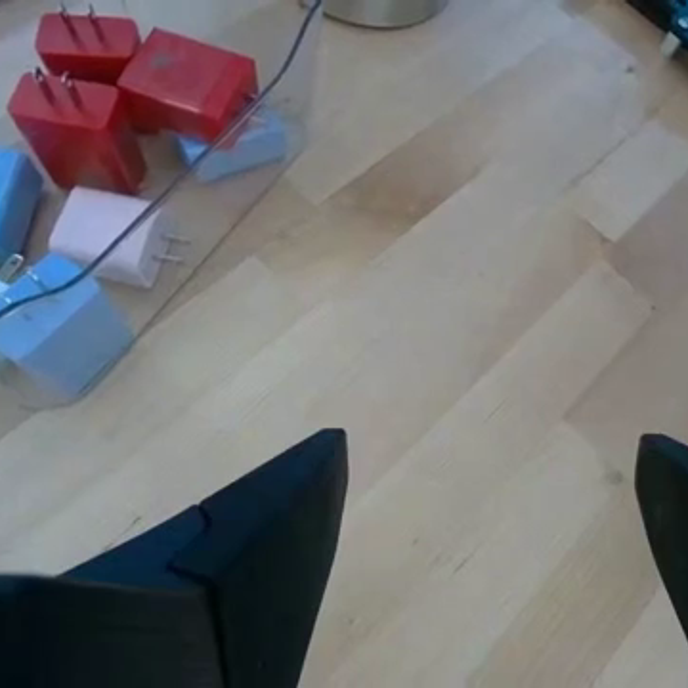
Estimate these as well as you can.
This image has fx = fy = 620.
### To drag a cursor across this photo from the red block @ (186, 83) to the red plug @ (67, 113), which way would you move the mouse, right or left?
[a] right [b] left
b

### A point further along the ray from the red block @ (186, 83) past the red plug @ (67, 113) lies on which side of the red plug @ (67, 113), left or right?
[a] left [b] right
a

